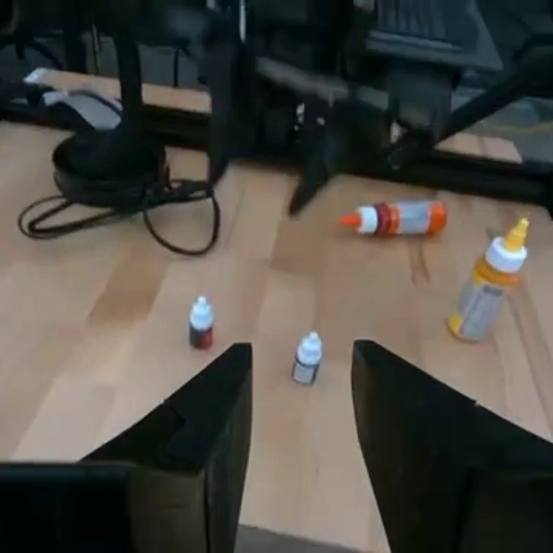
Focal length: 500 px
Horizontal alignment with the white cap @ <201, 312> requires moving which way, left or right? Left.
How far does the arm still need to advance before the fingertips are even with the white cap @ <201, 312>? 256 mm.
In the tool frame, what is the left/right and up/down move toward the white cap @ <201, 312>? Left 55 mm, then down 98 mm.
